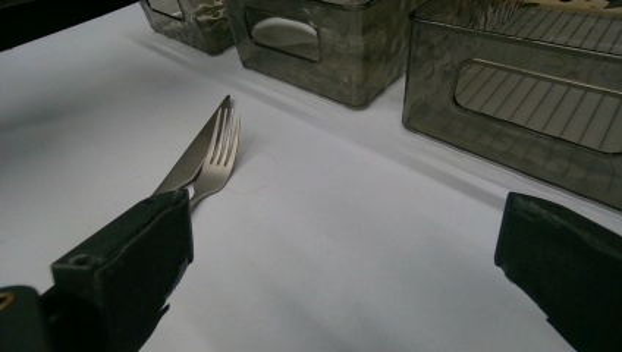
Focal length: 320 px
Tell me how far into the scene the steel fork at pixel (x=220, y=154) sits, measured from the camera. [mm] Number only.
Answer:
226
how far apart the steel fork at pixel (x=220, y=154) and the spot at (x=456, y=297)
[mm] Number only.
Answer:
169
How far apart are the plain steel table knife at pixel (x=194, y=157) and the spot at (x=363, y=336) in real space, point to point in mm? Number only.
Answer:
161
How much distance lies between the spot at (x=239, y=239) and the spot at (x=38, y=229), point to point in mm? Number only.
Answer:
138
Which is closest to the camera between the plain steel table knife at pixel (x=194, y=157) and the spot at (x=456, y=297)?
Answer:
spot at (x=456, y=297)
